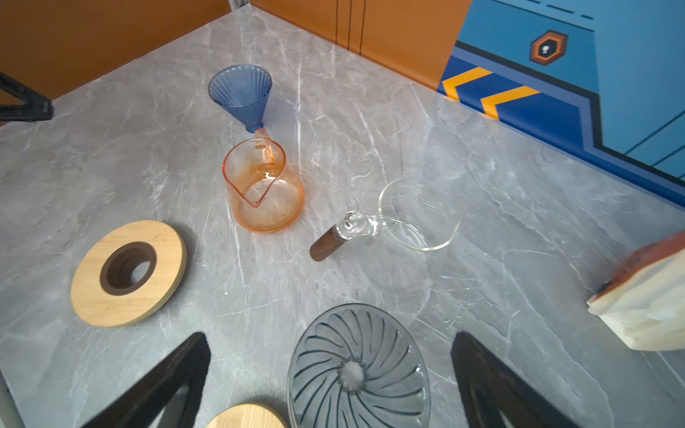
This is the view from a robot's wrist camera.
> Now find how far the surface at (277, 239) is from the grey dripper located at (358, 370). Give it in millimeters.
~177 millimeters
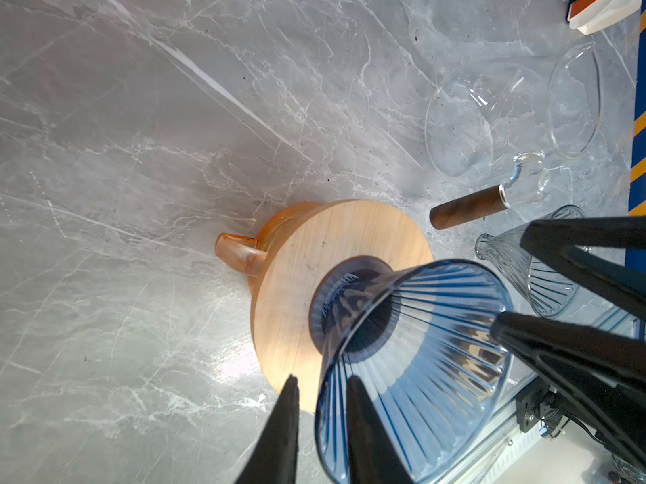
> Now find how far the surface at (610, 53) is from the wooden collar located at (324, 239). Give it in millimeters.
~573 millimeters
